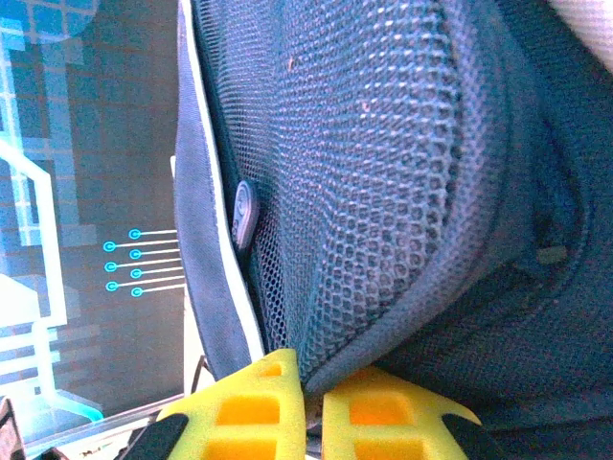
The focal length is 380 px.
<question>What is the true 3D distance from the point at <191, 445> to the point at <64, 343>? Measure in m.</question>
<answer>0.705</answer>
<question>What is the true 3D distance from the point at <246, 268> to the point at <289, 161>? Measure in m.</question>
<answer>0.041</answer>
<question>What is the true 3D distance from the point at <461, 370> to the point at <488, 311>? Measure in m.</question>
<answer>0.014</answer>
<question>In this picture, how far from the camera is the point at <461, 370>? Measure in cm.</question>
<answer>7.8</answer>
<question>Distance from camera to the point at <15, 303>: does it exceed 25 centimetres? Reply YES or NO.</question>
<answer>YES</answer>
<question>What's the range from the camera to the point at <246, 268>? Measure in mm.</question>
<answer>119</answer>
